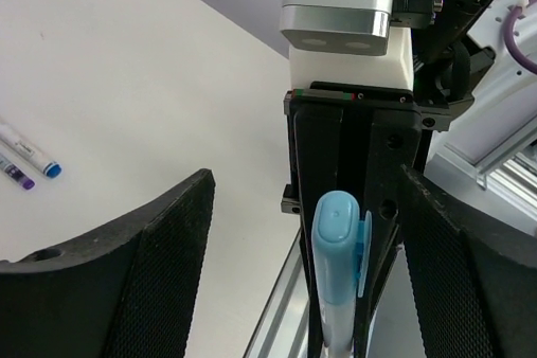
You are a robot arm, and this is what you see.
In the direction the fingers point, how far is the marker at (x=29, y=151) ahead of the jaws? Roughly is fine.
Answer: That'd be 7 inches.
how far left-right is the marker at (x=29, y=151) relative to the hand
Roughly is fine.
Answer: Maybe 11 inches to the left.
